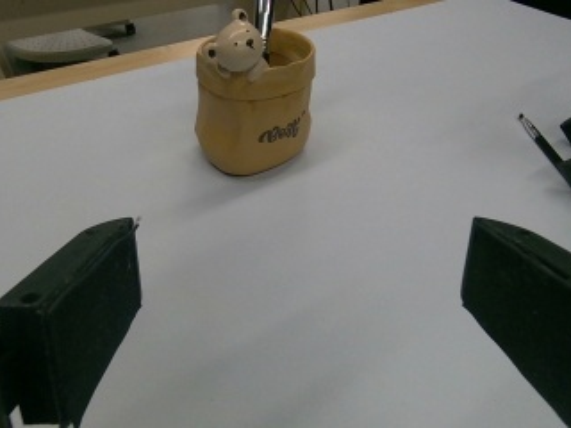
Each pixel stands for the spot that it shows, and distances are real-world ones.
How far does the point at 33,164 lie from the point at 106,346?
10.11 inches

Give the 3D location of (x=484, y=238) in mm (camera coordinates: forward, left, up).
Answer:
(89, -44, -5)

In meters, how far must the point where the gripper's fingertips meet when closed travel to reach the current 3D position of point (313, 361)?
0.094

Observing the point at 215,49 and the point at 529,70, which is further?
the point at 529,70

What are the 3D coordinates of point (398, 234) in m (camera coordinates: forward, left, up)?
(0.245, -0.070, -0.013)

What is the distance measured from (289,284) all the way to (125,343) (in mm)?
89

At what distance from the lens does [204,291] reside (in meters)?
0.207

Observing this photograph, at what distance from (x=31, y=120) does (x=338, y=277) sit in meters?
0.290

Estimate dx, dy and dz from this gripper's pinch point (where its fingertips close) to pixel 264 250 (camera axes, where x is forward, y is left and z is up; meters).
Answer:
(0.117, 0.015, -0.014)

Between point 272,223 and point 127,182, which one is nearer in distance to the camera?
point 272,223

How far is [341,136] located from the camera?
1.050 feet

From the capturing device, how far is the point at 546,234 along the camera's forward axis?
0.251 metres

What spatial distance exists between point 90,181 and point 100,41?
1.735m

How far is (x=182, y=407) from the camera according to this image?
0.165 metres

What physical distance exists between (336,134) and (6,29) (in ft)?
4.292

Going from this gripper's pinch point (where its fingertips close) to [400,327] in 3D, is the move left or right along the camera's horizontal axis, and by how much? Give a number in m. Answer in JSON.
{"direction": "right", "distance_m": 0.055}

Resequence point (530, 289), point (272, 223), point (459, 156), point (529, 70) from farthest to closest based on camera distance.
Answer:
point (529, 70)
point (459, 156)
point (272, 223)
point (530, 289)

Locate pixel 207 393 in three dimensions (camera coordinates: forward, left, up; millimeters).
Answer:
(170, 35, -80)

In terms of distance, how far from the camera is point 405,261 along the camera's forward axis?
0.230 meters

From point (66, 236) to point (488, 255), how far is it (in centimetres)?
22.8

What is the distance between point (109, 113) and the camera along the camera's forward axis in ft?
1.083

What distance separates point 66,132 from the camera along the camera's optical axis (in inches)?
12.11

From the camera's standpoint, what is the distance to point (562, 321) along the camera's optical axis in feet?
0.229

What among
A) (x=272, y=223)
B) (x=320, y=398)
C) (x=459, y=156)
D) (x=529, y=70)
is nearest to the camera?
(x=320, y=398)

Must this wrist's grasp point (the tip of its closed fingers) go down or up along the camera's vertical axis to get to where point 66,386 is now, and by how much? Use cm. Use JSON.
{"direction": "down", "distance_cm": 2.2}

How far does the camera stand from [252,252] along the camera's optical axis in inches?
8.99

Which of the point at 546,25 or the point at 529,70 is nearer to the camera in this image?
the point at 529,70
